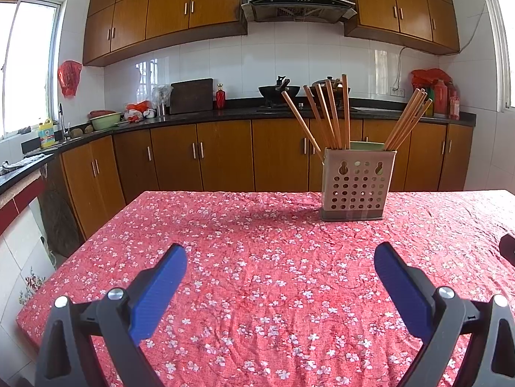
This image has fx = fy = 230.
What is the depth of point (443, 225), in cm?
39.4
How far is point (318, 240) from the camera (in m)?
0.38
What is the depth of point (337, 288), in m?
0.28
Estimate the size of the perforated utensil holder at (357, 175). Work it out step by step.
Real span ~ 15.8 cm
Edge pixels: (355, 220), (360, 142)
Apparent span = sqrt((360 - 355)**2 + (220 - 142)**2) = 78 px
